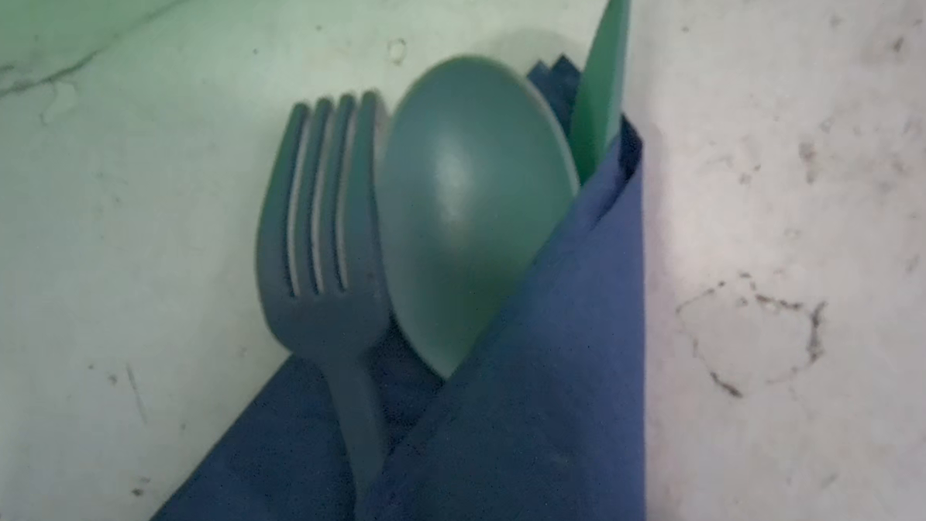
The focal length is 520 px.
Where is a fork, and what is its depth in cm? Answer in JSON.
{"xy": [320, 271], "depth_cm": 9.1}
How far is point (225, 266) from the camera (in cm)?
10.8
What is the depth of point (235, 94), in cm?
10.7
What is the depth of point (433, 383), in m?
0.098
